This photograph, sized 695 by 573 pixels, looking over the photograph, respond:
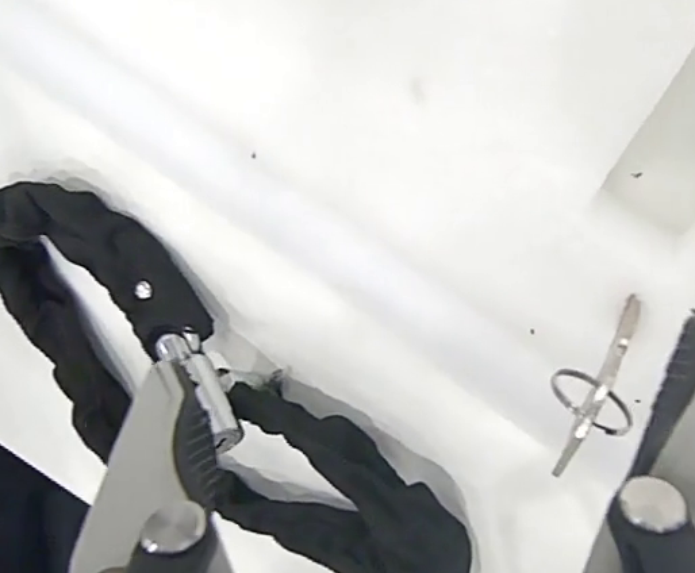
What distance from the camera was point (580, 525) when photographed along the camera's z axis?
0.716 ft

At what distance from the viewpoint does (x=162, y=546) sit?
3.35 inches

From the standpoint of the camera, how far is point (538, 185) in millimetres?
148

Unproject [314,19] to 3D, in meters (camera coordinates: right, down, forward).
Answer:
(-0.009, -0.063, 0.162)

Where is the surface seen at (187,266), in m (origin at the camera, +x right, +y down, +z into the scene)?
(-0.065, -0.007, 0.267)

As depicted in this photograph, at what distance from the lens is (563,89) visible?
139 millimetres

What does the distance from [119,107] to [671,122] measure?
153 mm

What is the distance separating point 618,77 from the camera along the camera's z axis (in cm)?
13.3

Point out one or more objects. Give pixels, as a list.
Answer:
- small metal key [594, 393]

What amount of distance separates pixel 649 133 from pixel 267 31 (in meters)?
0.096

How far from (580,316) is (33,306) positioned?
24.8 cm

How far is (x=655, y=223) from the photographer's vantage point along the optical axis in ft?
0.450

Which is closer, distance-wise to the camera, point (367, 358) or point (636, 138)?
point (636, 138)

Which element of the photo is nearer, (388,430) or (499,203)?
(499,203)

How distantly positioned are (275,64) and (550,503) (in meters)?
0.170

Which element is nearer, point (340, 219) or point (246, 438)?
point (340, 219)

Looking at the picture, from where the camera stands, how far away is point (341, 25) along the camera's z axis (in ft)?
0.523

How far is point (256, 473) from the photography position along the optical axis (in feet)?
0.977
